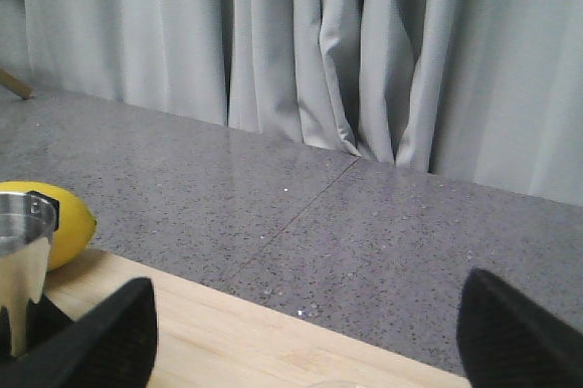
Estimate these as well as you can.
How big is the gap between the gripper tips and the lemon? The gap is 10.5 in.
